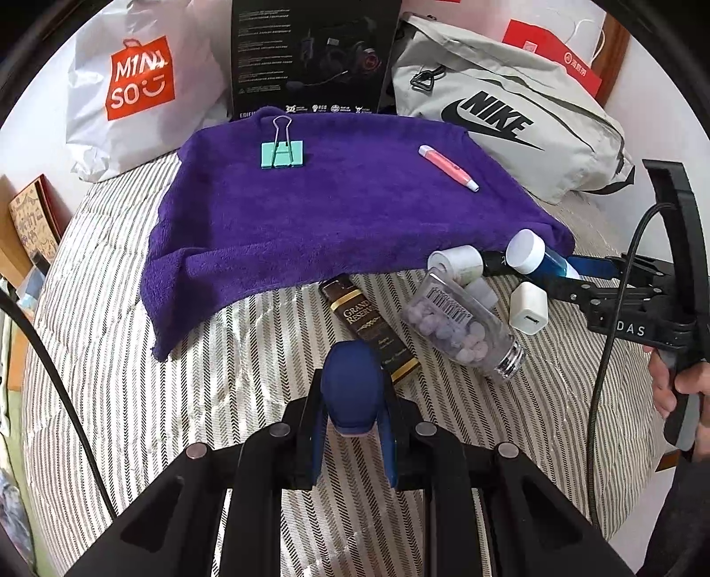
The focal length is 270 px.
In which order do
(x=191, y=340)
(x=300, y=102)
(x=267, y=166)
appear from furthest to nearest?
(x=300, y=102)
(x=267, y=166)
(x=191, y=340)

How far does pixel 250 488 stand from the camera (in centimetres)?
5.1

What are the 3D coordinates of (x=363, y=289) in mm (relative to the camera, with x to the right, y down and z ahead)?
(8, -13, 183)

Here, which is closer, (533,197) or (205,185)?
(205,185)

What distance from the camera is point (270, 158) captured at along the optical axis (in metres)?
0.23

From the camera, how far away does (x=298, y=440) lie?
7.2 cm

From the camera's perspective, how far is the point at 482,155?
26.4 centimetres

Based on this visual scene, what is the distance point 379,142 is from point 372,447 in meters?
0.31

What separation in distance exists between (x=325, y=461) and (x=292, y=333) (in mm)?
77

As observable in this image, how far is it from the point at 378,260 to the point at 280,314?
71 mm

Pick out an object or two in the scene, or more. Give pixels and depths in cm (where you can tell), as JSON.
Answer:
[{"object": "black box", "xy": [311, 53]}, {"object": "white charger cube", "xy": [528, 309], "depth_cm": 16.4}, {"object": "pink marker", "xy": [448, 167], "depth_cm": 26.2}, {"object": "white roll", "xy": [457, 262], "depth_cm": 17.1}, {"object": "green binder clip", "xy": [282, 153], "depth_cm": 22.9}, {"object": "white wall", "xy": [675, 147]}]

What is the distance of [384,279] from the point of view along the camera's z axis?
189mm

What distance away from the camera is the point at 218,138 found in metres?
0.22

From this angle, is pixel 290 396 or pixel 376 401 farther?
pixel 290 396

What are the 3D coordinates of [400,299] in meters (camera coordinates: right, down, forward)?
(0.033, -0.006, 0.182)

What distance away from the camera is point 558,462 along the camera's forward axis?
0.427 ft

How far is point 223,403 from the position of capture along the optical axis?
134 millimetres

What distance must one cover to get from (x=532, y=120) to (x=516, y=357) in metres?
0.32
